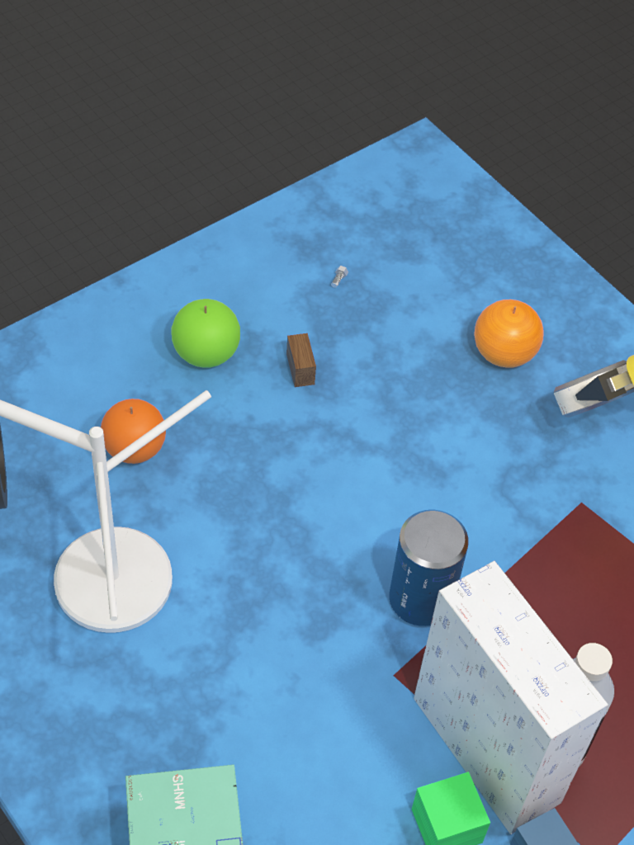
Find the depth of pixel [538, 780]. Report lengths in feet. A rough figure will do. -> 4 feet.
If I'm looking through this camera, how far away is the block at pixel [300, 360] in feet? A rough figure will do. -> 5 feet.
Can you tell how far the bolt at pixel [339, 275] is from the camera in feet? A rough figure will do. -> 6 feet.
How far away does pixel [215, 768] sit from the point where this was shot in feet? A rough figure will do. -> 4 feet.
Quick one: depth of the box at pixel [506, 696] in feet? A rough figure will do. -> 4 feet.
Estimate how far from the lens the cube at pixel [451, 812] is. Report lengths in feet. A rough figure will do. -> 4 feet.
